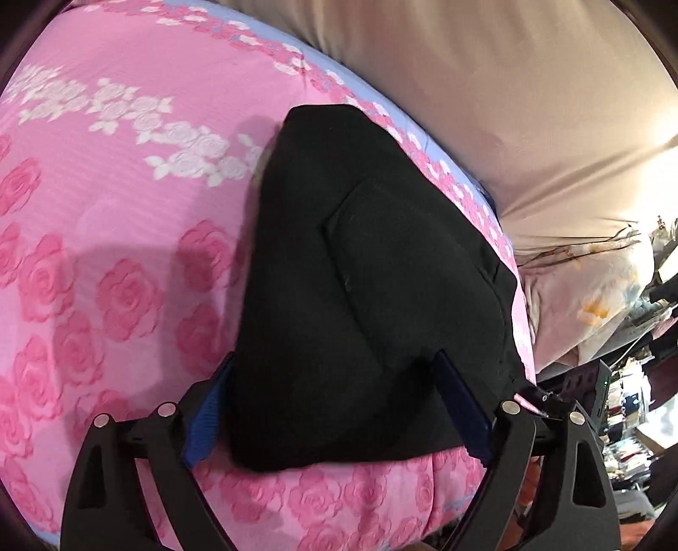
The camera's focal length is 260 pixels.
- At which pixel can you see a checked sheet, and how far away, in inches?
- I can't answer that: there isn't a checked sheet in the photo.
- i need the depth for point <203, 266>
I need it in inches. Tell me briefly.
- 4.6 inches.
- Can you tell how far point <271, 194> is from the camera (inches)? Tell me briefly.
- Estimated at 5.2 inches.
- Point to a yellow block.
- I don't see a yellow block.
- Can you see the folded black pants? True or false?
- True
